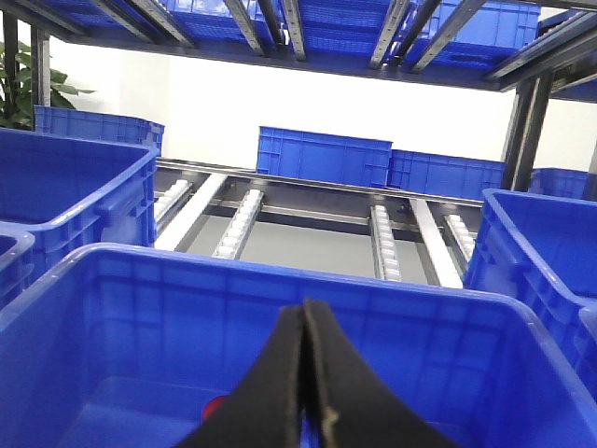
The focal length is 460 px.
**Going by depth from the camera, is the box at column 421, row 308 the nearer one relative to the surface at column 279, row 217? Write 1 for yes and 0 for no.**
1

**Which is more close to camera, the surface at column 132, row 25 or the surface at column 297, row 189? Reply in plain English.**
Should be the surface at column 297, row 189.

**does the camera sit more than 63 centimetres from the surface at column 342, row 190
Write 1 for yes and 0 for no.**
1

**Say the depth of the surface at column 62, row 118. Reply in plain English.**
The camera is 165.8 centimetres from the surface at column 62, row 118.

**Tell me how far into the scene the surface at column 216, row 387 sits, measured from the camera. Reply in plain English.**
The depth is 48.0 centimetres.

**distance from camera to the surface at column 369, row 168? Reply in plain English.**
Roughly 128.5 centimetres from the viewpoint.

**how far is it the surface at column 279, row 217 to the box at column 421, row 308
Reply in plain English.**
62.5 centimetres

